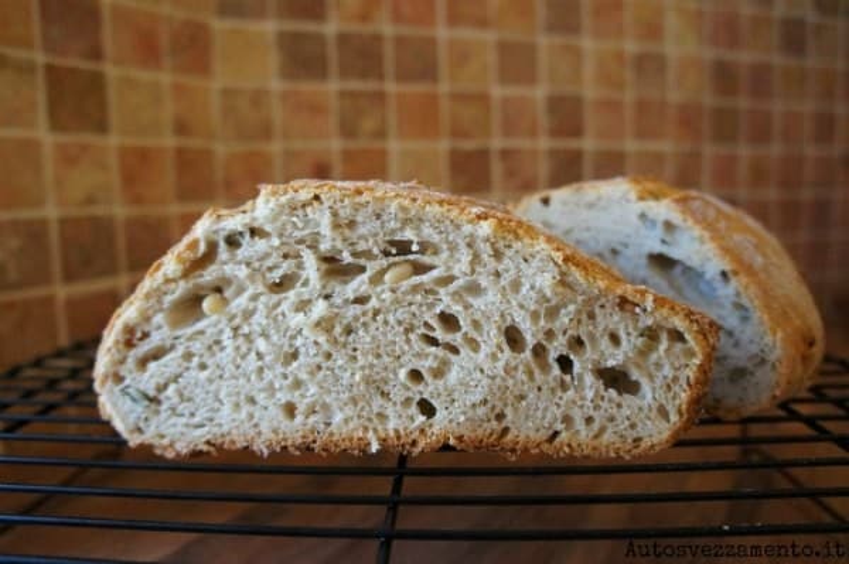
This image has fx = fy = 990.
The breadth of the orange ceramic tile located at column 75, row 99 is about 25 mm.
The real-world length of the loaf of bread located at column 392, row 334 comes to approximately 169 mm.
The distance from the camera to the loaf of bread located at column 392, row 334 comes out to 279 mm.
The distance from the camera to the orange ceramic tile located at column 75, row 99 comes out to 373 mm.
